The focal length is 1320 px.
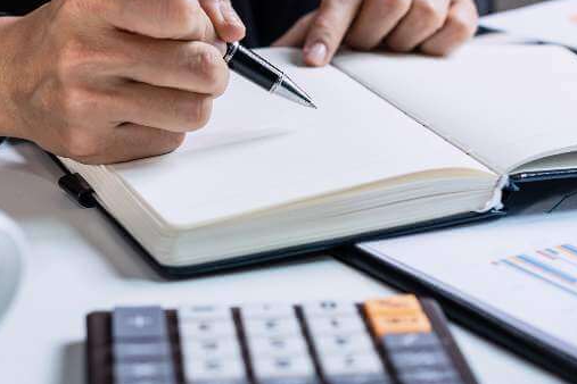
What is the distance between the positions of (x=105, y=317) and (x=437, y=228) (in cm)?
20

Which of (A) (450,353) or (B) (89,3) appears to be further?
(B) (89,3)

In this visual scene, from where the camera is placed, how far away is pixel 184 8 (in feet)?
2.22

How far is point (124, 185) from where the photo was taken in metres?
0.68

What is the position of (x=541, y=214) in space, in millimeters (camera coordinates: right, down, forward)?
(134, 12, 694)

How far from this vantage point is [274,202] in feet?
2.10

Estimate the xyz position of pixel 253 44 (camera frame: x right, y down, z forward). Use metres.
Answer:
(-0.03, -0.14, 1.24)

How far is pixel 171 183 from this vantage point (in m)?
0.68

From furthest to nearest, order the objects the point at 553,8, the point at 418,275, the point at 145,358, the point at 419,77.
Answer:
the point at 553,8 → the point at 419,77 → the point at 418,275 → the point at 145,358

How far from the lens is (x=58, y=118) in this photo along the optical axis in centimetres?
72

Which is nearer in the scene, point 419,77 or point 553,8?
point 419,77

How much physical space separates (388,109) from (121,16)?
177 mm

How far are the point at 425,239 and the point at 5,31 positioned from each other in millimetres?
283

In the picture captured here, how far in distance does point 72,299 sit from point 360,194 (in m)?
0.15

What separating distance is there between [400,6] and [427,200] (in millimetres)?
278

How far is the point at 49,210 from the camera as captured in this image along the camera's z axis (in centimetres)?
72

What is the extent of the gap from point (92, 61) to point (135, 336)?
0.73 feet

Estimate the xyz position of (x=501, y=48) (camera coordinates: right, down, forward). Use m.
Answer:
(0.15, -0.10, 0.92)

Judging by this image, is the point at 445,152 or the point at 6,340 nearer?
the point at 6,340

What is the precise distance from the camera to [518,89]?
0.82 meters

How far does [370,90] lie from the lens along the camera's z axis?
0.84 m

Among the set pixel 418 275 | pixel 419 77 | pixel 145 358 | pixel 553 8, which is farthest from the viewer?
pixel 553 8

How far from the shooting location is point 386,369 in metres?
0.50
